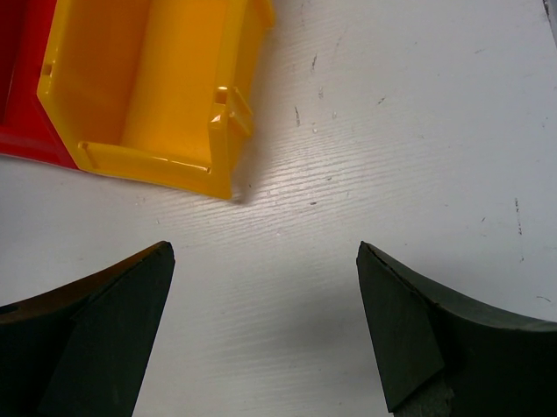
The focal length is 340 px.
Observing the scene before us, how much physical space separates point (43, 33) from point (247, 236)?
25.7cm

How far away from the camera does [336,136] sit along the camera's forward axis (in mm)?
258

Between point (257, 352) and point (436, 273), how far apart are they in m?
0.143

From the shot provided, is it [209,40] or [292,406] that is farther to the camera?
[209,40]

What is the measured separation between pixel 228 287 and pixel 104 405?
0.571 ft

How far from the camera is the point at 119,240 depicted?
0.283 meters

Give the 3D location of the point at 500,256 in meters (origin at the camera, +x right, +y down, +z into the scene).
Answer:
(0.153, 0.033, 0.234)

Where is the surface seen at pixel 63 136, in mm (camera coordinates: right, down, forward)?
(-145, -49, 231)

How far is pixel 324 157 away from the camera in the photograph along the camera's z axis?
25.9cm

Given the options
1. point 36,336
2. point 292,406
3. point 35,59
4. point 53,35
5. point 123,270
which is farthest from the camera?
point 35,59

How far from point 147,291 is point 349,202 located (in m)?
0.169

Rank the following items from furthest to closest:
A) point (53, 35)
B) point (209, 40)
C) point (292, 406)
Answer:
point (209, 40), point (292, 406), point (53, 35)

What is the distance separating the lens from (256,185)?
0.266 meters

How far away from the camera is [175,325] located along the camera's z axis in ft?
0.887

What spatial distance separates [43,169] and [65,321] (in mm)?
282

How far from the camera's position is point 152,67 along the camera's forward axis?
283 mm

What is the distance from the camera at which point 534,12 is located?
0.241 metres

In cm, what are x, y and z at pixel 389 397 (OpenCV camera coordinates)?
(3.5, 6.0, 10.7)

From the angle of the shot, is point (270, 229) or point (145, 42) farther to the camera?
point (145, 42)

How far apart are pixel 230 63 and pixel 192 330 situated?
197 millimetres

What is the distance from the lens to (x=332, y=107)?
0.260 metres

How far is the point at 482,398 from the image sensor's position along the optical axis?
6.4 centimetres
